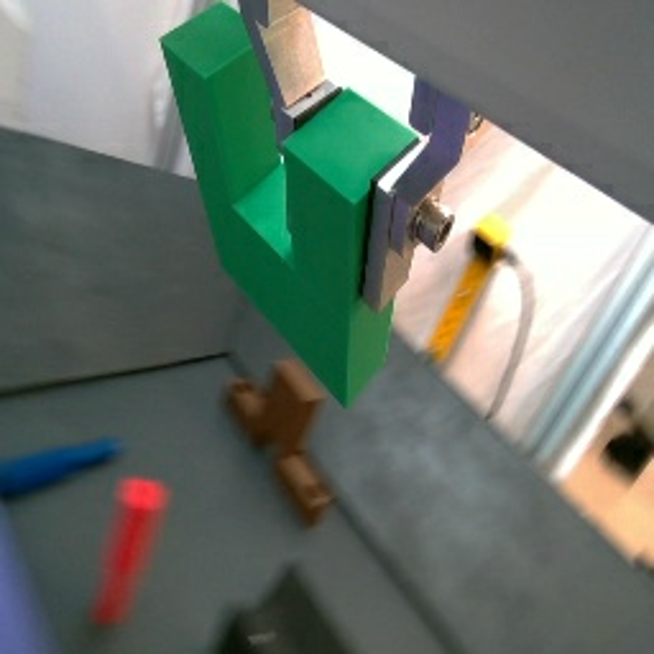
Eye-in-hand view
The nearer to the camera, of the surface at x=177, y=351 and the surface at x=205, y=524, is the surface at x=205, y=524.
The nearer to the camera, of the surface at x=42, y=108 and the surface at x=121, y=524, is the surface at x=121, y=524.
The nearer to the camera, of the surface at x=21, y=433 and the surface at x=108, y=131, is the surface at x=21, y=433.
